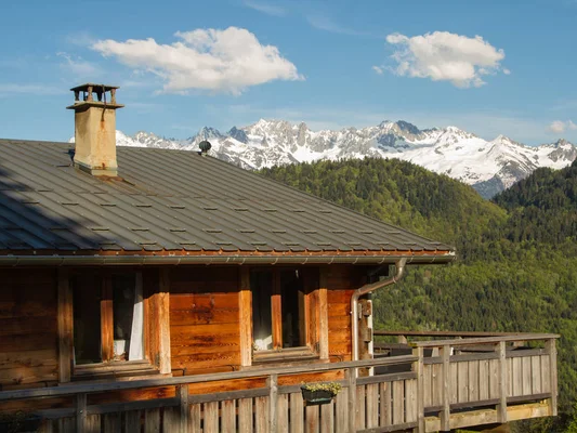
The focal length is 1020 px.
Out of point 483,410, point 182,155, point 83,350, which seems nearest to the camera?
point 83,350

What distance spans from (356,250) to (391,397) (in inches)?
87.0

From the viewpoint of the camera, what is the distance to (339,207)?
17781 mm

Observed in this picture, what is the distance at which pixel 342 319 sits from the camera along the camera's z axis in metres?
15.8

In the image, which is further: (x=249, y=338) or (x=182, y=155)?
(x=182, y=155)

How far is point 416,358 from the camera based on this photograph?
1417 cm

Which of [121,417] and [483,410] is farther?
[483,410]

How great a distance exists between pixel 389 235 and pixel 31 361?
6209 millimetres

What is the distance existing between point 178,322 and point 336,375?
3.18m

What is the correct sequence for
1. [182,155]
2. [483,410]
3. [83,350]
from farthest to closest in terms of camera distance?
[182,155] → [483,410] → [83,350]

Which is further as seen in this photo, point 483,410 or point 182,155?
point 182,155

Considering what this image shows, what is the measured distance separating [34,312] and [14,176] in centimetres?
304

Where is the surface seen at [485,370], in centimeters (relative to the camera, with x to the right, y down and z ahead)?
(298, 233, 1536)

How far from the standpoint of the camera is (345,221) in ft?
54.3

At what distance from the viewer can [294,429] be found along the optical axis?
495 inches

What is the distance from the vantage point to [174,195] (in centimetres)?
1588

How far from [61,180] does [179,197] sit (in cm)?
182

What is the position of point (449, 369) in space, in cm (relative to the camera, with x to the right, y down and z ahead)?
(235, 223, 1479)

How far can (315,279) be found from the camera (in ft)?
50.7

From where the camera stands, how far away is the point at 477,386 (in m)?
15.2

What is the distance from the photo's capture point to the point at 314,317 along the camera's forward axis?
1541cm

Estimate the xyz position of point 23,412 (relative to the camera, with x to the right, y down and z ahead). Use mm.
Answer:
(-2657, 1968, 10173)

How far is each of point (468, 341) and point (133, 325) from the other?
15.9ft
